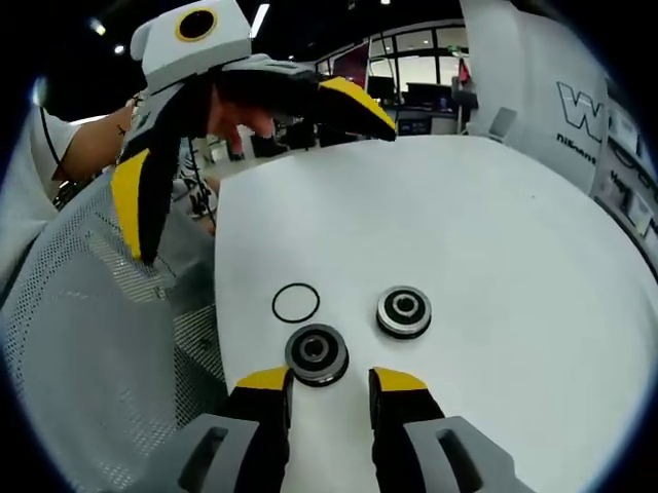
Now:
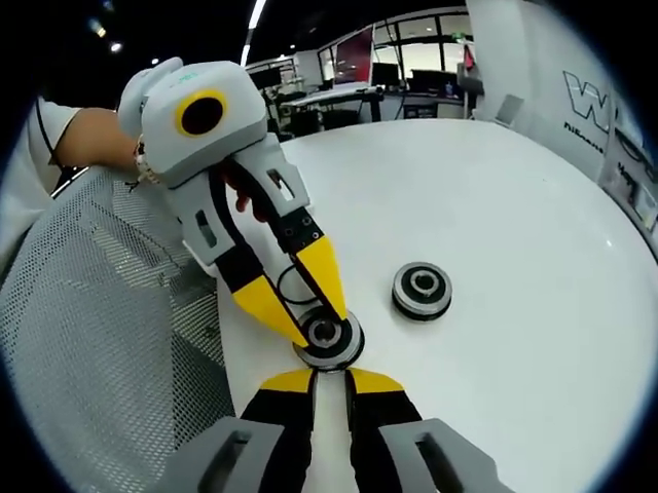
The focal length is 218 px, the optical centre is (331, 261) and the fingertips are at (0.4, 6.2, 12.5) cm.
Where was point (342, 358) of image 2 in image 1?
[328, 373]
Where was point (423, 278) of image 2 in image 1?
[404, 301]
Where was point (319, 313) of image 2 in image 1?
[309, 331]
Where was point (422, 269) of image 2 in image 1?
[403, 293]
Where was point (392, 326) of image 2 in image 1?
[376, 344]
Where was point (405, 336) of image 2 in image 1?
[388, 353]
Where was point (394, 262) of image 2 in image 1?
[379, 284]
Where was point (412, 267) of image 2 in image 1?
[395, 291]
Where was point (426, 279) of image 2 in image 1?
[407, 302]
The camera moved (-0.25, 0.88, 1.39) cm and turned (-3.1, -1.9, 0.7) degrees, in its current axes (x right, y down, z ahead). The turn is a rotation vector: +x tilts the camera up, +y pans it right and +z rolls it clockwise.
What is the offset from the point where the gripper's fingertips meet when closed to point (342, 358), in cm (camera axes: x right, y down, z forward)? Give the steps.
Match in image 1: (328, 373)
Lens distortion: small
With the camera's turn undone = (328, 373) rotated by (3.1, 1.9, -0.7) degrees = (336, 358)
Parallax in x = 336 - 342 = -6 px, too small to triangulate
Depth by eye: about 11.2 cm
Right of the camera: about 0.6 cm
Down from the camera: about 5.4 cm
From the fingertips = (right, down, depth) - fingertips = (0.6, 5.4, 11.2) - (0.4, 6.2, 12.5) = (0.2, -0.8, -1.3) cm
If I closed now, would that point be between the fingertips? yes
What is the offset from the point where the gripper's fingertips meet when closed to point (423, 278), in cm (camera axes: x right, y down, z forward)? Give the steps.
Match in image 1: (404, 301)
Lens distortion: too large to triangulate
Depth by eye: about 13.8 cm
Right of the camera: about 6.2 cm
Down from the camera: about 1.2 cm
From the fingertips = (right, down, depth) - fingertips = (6.2, 1.2, 13.8) - (0.4, 6.2, 12.5) = (5.8, -5.0, 1.3) cm
If I closed now, would that point be between the fingertips? no
